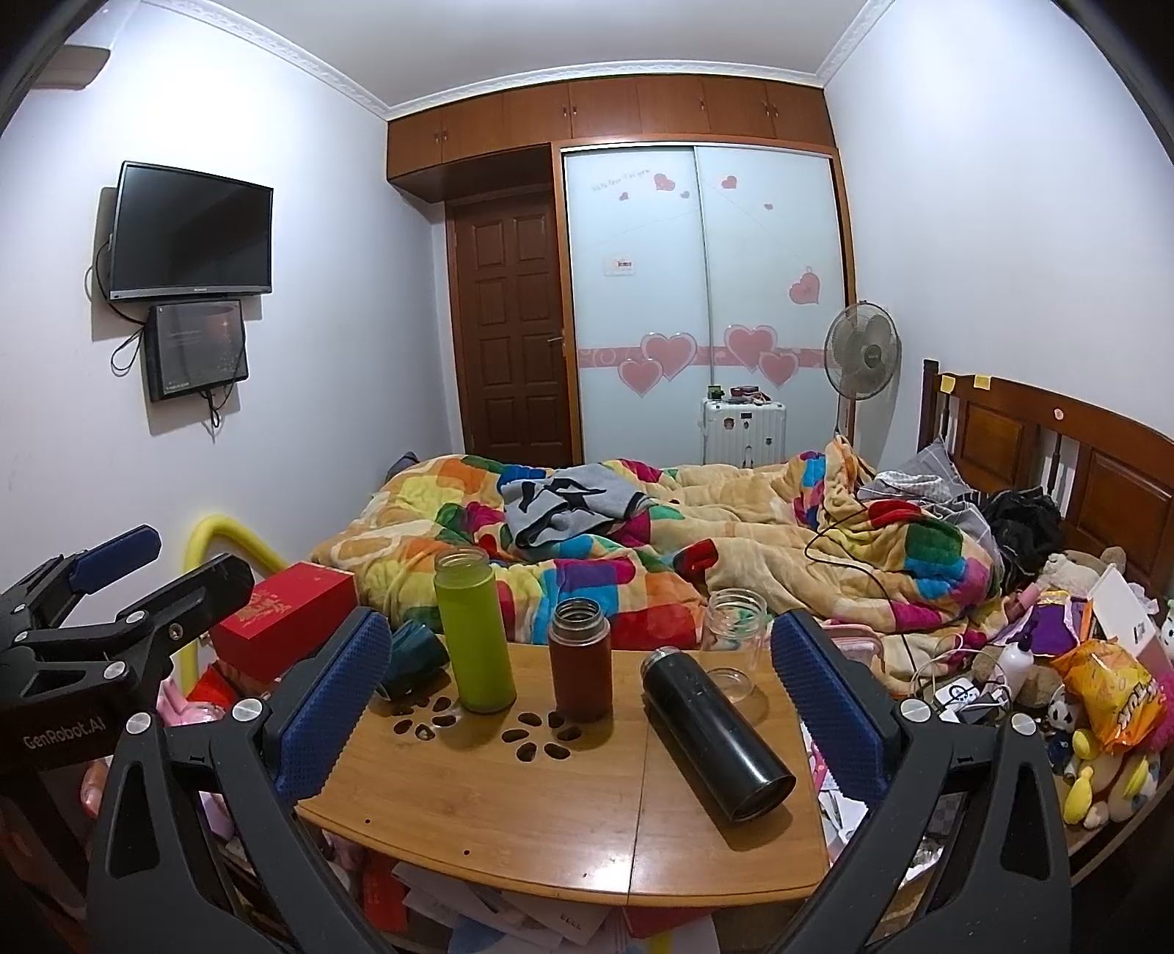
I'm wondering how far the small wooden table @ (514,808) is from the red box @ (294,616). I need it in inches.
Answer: ~20.1 in
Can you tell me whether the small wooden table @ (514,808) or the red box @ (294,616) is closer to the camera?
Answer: the small wooden table
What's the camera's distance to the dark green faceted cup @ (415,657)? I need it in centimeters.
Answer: ~46.3 cm
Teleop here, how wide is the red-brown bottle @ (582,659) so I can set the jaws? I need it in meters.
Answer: ~0.058 m
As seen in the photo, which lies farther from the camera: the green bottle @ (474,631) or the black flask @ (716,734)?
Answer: the green bottle
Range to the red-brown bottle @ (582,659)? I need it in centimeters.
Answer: ~40.2 cm
